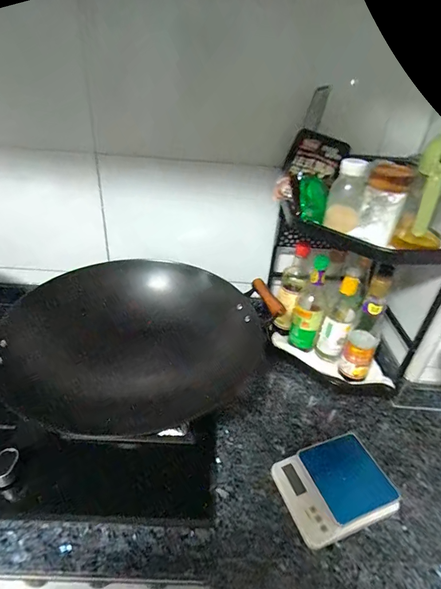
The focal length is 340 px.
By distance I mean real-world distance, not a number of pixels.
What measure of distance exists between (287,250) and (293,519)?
556 mm

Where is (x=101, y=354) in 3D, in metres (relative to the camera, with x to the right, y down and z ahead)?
(-0.238, 0.119, 0.690)

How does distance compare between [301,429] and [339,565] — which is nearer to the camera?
[339,565]

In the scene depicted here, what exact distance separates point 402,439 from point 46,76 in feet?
2.860

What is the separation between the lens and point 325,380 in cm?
79.0

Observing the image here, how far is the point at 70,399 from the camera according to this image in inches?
25.95

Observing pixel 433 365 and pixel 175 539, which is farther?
pixel 433 365

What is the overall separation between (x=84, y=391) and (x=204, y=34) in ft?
2.119

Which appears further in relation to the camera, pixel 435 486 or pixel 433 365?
pixel 433 365

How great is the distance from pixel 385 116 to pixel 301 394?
23.89 inches

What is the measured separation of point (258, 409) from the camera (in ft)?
2.346

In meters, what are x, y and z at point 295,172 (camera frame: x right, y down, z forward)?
(0.151, -0.246, 0.695)

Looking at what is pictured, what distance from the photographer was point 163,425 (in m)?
0.649

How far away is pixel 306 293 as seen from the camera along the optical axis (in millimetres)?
801

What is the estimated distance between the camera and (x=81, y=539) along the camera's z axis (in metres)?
0.506

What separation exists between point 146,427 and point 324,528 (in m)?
0.340

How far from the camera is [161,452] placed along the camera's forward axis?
2.051ft

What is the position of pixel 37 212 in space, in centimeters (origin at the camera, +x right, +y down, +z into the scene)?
(-59.3, -26.5, 111.7)

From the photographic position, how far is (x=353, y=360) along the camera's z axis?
74.5 cm

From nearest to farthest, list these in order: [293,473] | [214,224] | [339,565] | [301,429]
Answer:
[339,565] → [293,473] → [301,429] → [214,224]

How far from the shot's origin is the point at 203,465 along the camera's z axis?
607 millimetres

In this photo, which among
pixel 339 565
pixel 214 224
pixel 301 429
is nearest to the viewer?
pixel 339 565

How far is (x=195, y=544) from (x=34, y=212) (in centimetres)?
103.7
